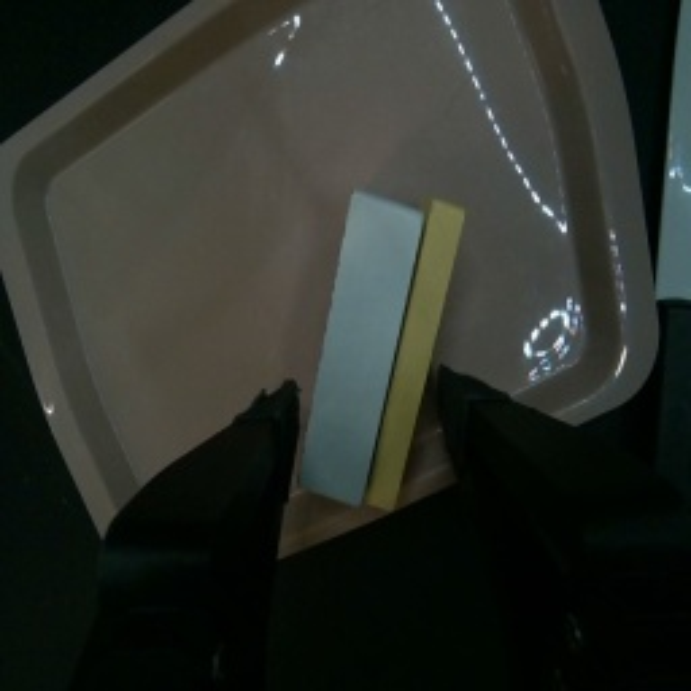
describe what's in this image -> Two long blocks, one pale bluish-gray and one yellow, lie side by side on a shiny pinkish-beige tray, with black gripper fingers on either side of their near ends.
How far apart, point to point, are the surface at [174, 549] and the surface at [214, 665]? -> 0.016 m
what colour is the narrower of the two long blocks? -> yellow
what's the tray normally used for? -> It's used for holding or carrying items.
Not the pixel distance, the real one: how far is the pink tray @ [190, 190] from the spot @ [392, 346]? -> 0.092 m
